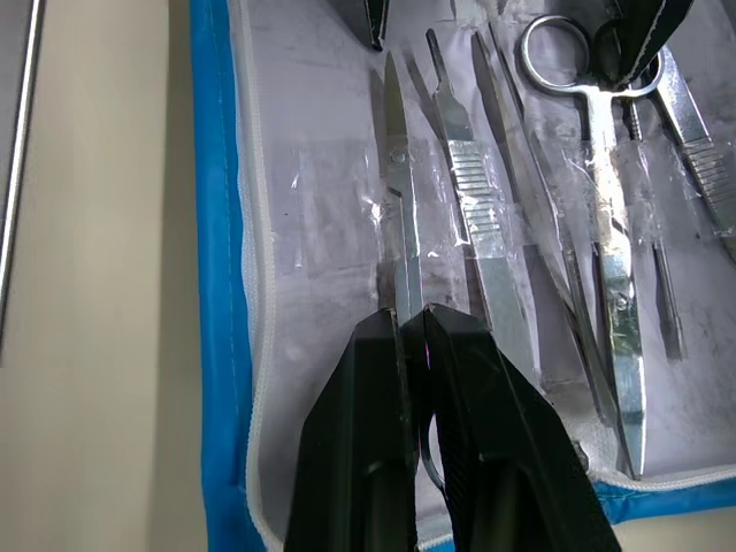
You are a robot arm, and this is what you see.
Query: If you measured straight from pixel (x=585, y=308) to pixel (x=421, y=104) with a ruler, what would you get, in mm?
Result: The distance is about 71 millimetres.
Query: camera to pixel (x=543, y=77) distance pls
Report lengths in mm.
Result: Approximately 131 millimetres.
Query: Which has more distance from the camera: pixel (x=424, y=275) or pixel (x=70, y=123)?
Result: I'd go with pixel (x=70, y=123).
